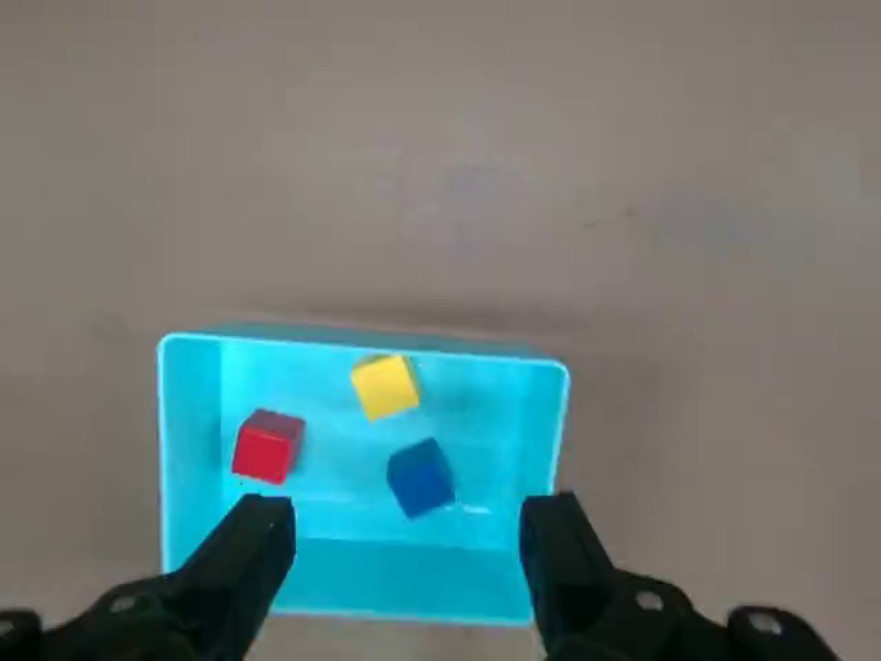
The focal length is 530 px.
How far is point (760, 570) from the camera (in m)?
0.575
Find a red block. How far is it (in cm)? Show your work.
Location: (270, 437)
Edge pixels: (258, 478), (276, 413)
Apparent size = √((276 − 258)² + (478 − 413)²) = 67 px
Real size ≈ 6.1 cm
Distance from the camera = focal length × real size ÷ apparent size = 530 × 6.1 ÷ 67 = 48.3 cm
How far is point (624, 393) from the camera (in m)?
0.529
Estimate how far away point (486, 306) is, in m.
0.508
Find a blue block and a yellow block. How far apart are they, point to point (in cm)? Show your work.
Blue block: at (420, 475), depth ≈ 48.3 cm
Yellow block: at (383, 382), depth ≈ 46.4 cm
Gap across the image ≈ 9.2 cm
Depth gap = 48.3 − 46.4 = 1.9 cm
Total distance = √(gap across the image² + depth gap²) = √(9.2² + 1.9²) = 9.4 cm
